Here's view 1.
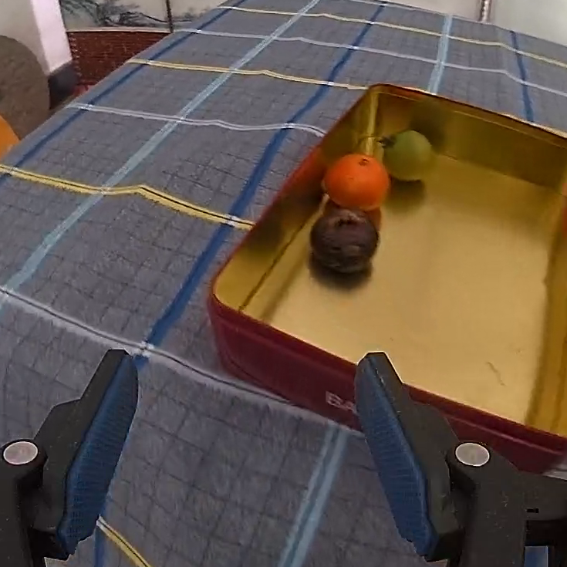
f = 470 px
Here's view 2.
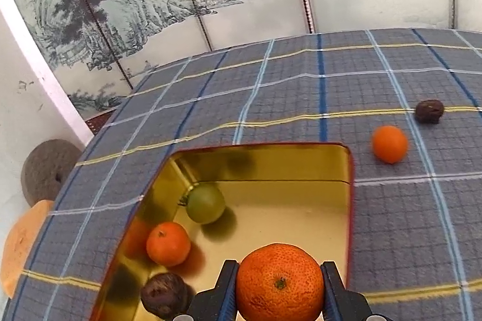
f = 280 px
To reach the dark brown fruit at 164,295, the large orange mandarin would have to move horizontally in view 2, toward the left.
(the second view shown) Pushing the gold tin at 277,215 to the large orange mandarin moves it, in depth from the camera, closer
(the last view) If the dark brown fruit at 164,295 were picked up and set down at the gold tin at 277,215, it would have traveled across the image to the right.
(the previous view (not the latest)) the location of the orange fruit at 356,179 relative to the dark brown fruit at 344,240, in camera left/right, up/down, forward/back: 0.5 inches to the right, 1.5 inches up and 1.1 inches forward
